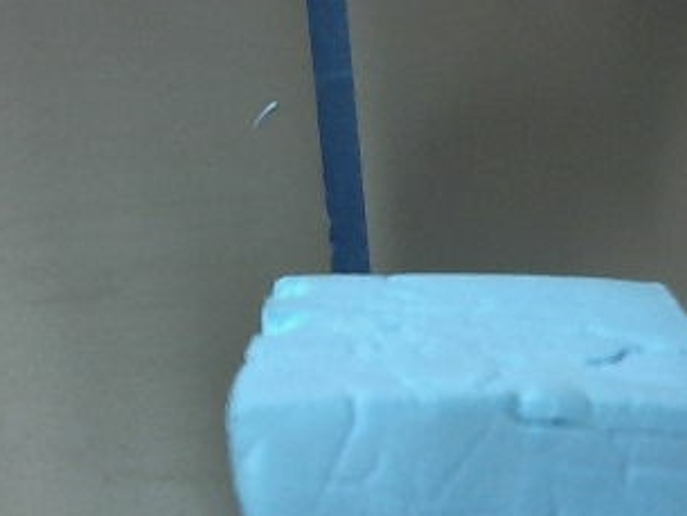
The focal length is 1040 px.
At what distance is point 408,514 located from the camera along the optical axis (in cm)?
12.3

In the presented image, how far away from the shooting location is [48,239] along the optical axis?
26.9cm

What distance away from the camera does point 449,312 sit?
146 millimetres

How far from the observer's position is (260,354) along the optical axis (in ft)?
0.433

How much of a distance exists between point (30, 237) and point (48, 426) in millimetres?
50

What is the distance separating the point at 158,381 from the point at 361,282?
13.1 centimetres

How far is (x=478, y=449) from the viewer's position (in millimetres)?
122

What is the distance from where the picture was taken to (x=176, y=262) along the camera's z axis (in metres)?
0.269

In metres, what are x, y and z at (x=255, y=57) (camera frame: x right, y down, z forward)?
(-0.022, -0.050, 0.260)

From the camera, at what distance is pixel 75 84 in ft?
0.861

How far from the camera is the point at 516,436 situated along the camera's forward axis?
12.1 centimetres

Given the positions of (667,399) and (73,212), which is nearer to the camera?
(667,399)

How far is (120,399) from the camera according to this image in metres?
0.276

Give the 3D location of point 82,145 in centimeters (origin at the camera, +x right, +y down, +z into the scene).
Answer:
(-6.5, -2.8, 26.5)

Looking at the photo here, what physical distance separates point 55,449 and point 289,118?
10.6 centimetres

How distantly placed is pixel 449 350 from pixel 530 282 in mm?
31

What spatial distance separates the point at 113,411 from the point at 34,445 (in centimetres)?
2.3

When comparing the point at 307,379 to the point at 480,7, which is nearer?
the point at 307,379

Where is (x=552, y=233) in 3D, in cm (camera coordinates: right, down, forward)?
(5.4, -0.6, 26.5)

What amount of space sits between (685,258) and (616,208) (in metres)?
0.022

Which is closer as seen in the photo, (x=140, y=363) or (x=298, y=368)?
(x=298, y=368)
